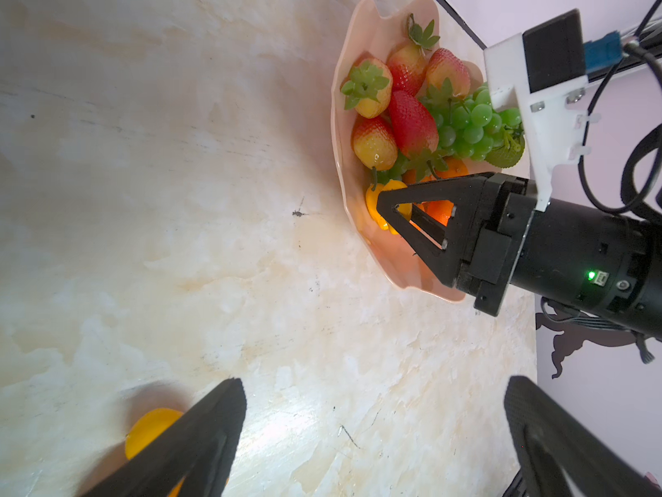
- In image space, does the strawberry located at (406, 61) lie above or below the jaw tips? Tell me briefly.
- In the image, the strawberry located at (406, 61) is above the jaw tips.
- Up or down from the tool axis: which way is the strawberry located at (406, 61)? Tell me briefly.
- Go up.
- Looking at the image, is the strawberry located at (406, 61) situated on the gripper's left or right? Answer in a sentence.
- For alignment with the strawberry located at (406, 61), the direction of travel is right.
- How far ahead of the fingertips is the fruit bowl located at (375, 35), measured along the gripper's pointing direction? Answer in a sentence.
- In the gripper's forward direction, the gap from the tips to the fruit bowl measures 20.4 cm.
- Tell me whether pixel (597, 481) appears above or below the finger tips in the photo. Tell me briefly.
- In the photo, pixel (597, 481) is below the finger tips.
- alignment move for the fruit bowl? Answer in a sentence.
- The in-plane displacement between the gripper axis and the fruit bowl amounts to 0.4 cm to the right and 12.3 cm up.
